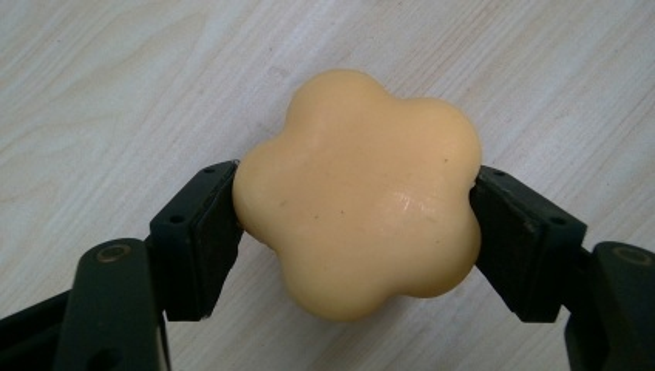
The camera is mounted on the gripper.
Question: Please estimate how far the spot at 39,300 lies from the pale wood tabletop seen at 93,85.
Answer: 0.090 m

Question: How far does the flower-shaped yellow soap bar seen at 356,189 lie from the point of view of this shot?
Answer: 0.078 m

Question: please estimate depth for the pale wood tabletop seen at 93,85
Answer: 0.140 m

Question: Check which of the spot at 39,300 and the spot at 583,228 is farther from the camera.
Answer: the spot at 39,300

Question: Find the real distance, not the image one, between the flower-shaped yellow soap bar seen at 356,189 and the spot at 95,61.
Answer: 0.134 m

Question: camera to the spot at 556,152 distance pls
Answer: 0.134 m

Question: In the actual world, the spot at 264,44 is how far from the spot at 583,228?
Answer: 0.126 m

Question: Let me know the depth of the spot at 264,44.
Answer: 0.140 m

